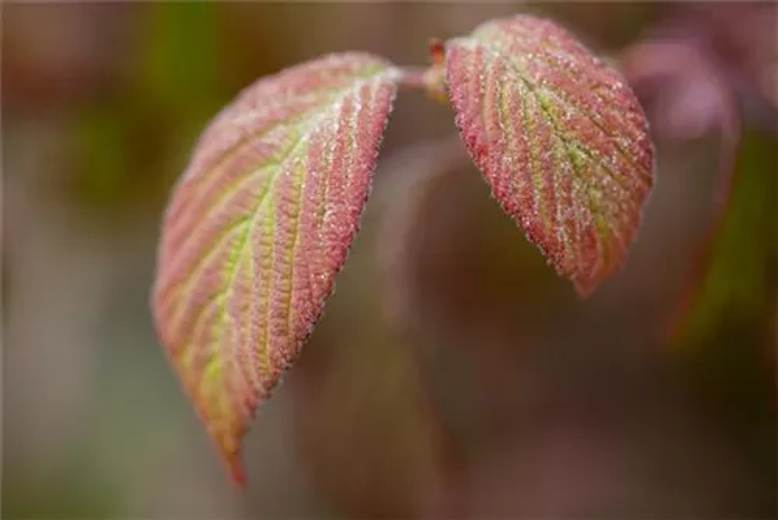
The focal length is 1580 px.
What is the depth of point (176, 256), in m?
0.215
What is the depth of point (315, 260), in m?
0.185
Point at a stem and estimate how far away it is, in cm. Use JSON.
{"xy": [427, 81], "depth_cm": 21.2}
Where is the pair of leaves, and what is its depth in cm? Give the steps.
Position in the image: (321, 189)
Edges: (153, 296), (624, 86)
Span in the image = √((624 - 153)² + (296 - 86)²) = 516 px
Real span ≈ 6.4 cm
Depth = focal length × real span / span in the image = 1580 × 6.4 / 516 = 19.6 cm
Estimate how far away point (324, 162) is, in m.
0.191
